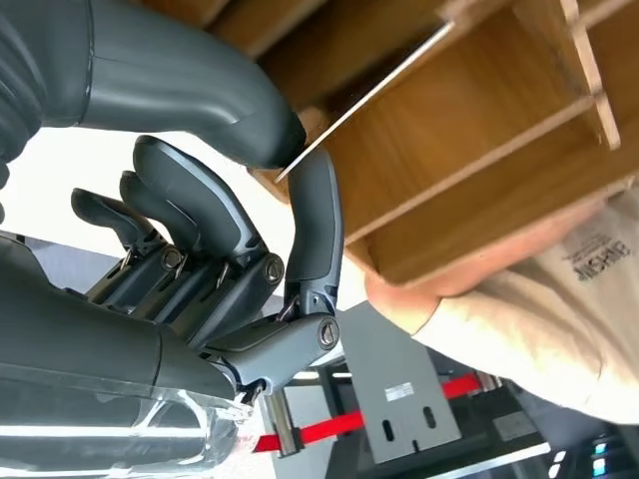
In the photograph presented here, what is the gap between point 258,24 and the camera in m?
0.12

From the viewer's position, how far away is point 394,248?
0.19m

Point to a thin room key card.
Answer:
(367, 101)

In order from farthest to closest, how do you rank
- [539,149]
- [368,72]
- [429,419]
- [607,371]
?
1. [429,419]
2. [607,371]
3. [539,149]
4. [368,72]

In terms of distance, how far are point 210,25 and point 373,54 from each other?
52 millimetres

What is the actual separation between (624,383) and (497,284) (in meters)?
0.16

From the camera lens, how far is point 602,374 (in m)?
0.47

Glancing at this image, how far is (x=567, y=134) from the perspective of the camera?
0.537 ft

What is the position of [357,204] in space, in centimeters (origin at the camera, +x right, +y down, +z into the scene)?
(1.5, -1.4, 17.1)

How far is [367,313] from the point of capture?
111.6 cm

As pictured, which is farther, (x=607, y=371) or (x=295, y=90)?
(x=607, y=371)

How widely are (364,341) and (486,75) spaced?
98.6 cm

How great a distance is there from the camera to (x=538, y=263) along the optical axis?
1.880 feet

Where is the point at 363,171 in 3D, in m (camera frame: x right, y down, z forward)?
(0.017, -0.027, 0.173)

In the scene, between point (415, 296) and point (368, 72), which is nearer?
point (368, 72)

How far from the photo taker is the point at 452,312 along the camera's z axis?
1.637ft

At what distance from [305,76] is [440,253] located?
3.53 inches

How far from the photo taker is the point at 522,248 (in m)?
0.55
